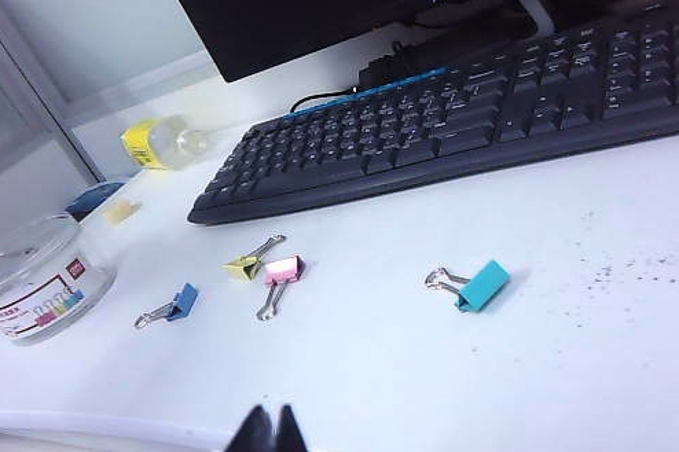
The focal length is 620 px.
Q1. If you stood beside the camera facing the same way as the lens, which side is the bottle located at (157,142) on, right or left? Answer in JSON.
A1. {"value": "left"}

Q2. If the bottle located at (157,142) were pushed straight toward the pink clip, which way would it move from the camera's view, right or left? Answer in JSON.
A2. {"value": "right"}

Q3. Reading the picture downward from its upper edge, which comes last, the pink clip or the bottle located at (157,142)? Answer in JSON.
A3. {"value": "the pink clip"}

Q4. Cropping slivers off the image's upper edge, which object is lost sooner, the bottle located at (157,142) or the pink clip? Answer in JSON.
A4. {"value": "the bottle"}

